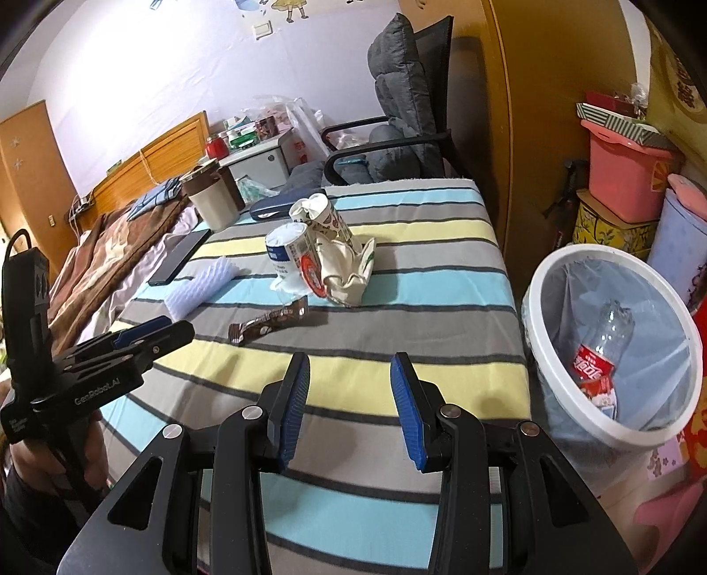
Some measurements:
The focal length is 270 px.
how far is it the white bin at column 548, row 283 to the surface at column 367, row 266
19.5 cm
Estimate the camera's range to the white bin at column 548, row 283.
22.8 cm
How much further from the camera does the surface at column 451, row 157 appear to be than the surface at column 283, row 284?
23.3 cm
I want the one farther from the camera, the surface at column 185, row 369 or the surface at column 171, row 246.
the surface at column 171, row 246
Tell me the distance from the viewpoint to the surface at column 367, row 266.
24.8 cm
